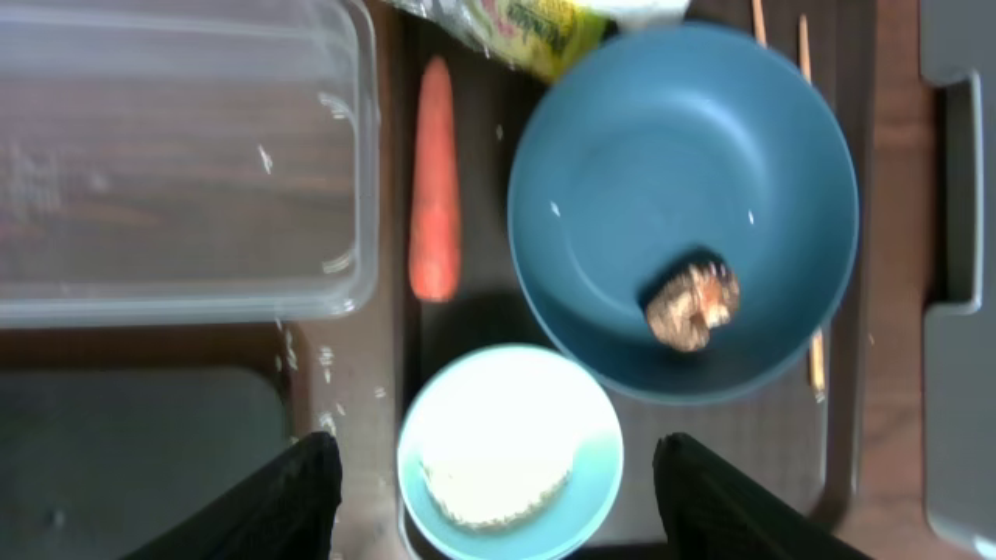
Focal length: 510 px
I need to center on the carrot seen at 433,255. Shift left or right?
left
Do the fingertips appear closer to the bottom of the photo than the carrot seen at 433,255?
Yes
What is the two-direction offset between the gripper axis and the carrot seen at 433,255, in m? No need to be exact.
left by 0.04; down by 0.04
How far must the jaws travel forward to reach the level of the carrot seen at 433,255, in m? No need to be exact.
0.18
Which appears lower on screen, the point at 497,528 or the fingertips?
The point at 497,528
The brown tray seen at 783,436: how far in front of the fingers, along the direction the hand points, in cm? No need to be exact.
19
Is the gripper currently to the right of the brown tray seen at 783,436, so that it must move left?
No
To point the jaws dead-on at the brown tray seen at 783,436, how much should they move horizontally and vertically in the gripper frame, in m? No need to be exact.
right by 0.19; down by 0.17
